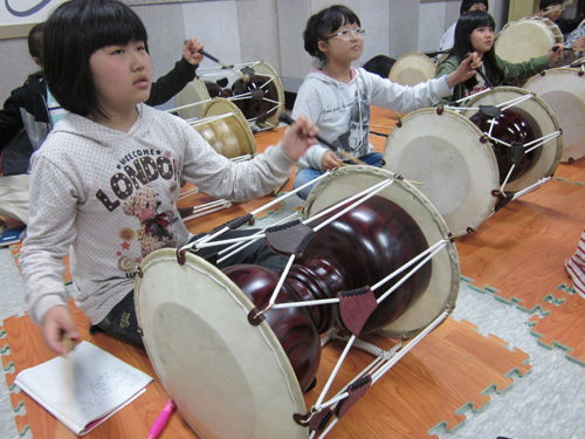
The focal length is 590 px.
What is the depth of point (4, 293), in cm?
177.9
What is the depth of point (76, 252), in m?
1.34
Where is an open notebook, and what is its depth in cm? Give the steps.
Position in the image: (83, 386)
Edges: (20, 388), (151, 381)
Apparent size = sqrt((151 - 20)^2 + (388 - 381)^2) = 131 px
Physical size ≈ 30.7 cm
Depth = focal length * physical size / apparent size = 590 * 30.7 / 131 = 138.3 cm
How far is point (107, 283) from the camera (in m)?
1.37
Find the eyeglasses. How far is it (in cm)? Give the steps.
Position in the image: (349, 34)
Edges: (328, 38), (364, 31)
Apparent size = sqrt((364 - 328)^2 + (38 - 31)^2) = 37 px
Physical size ≈ 11.4 cm
Depth = focal length * physical size / apparent size = 590 * 11.4 / 37 = 181.8 cm
